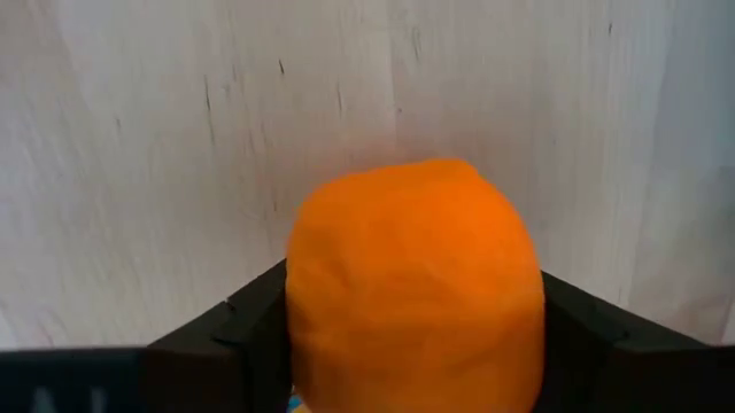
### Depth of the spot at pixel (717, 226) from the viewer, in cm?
14.6 centimeters.

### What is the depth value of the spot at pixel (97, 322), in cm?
13.3 centimeters.

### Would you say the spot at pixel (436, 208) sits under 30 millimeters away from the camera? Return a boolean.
False

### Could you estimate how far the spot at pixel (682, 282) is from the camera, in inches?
6.0 inches.

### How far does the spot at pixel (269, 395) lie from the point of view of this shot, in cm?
7.2 centimeters.

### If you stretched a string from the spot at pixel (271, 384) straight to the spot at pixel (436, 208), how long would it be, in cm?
4.8 centimeters.

